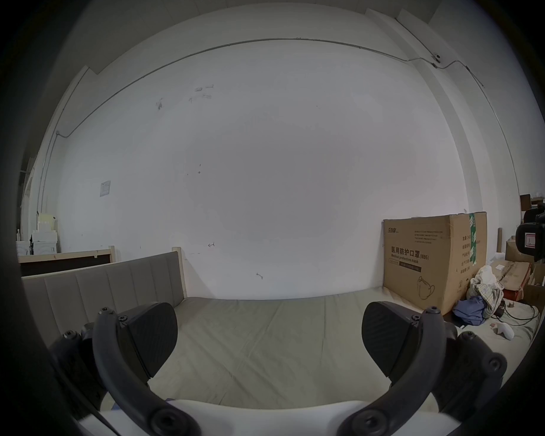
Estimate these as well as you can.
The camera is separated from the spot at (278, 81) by 1.196 metres.
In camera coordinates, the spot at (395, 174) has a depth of 1.094 metres.
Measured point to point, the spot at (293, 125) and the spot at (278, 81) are 0.539 metres apart.
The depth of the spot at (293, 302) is 0.990 metres.
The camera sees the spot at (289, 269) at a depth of 1.097 metres.
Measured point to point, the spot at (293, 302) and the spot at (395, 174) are 1.245 metres apart.
